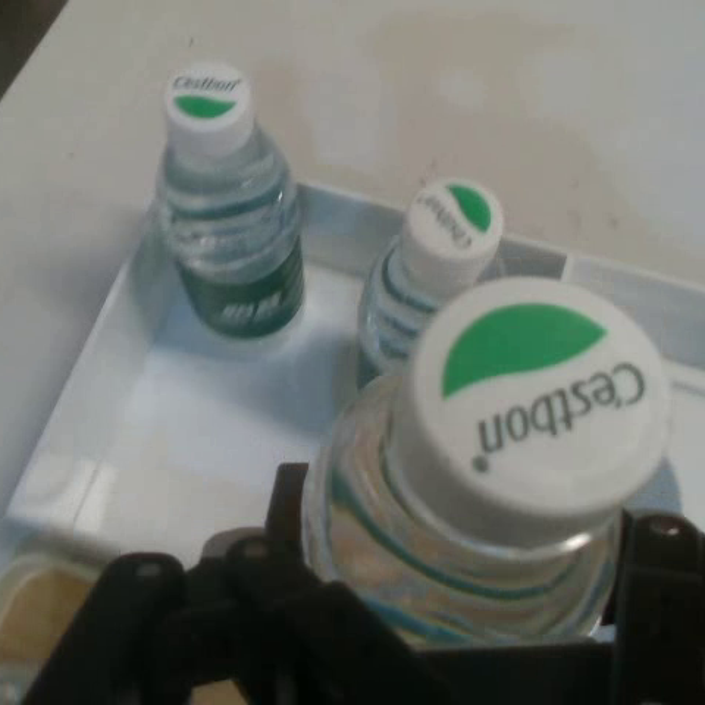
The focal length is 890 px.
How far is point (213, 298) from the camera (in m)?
0.405
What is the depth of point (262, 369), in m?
0.471
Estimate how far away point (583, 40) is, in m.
0.542
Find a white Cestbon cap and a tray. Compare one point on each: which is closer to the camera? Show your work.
White Cestbon cap: pixel (207, 99), depth: about 30.9 cm
Tray: pixel (175, 422), depth: about 46.3 cm
Compare the depths: 30.9 < 46.3
Closer: white Cestbon cap
